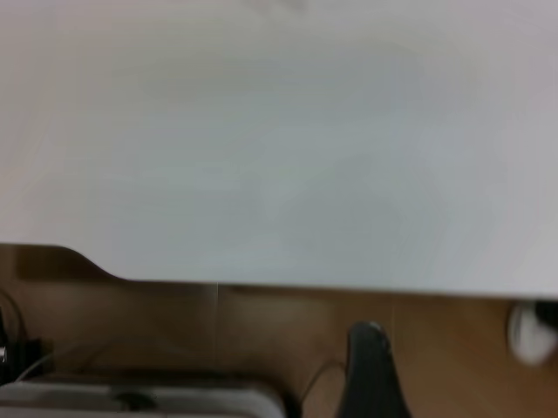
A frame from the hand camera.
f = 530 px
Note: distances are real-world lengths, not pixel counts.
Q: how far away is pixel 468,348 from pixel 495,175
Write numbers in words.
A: Nineteen inches
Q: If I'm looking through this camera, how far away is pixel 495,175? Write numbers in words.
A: Sixteen inches
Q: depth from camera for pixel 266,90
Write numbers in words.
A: Seventeen inches
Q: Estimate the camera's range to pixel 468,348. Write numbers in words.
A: Thirty-two inches
